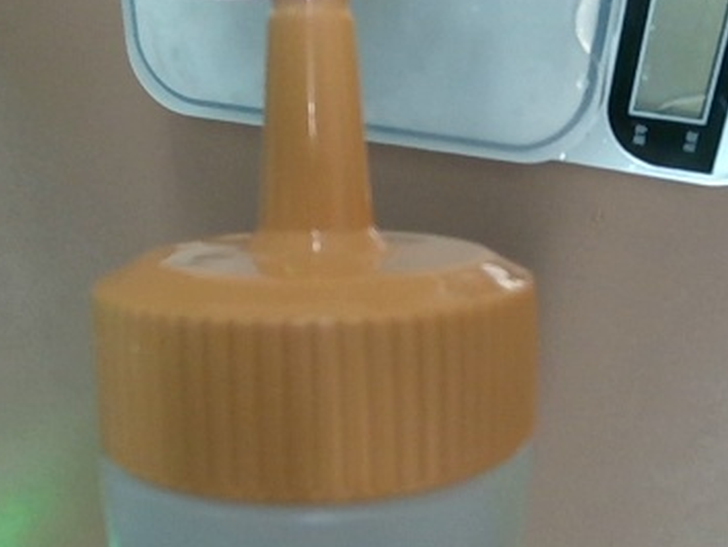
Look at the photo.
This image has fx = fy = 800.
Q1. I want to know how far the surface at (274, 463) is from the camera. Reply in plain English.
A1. Approximately 69 mm.

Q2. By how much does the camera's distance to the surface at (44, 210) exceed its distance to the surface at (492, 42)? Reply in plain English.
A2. Around 129 mm deeper.

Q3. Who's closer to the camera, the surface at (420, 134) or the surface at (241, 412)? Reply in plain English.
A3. That's the surface at (241, 412).

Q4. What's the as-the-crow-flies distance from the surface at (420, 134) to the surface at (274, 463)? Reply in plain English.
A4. I'd say 177 mm.

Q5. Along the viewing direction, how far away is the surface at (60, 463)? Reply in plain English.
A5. The surface at (60, 463) sits about 420 mm away.

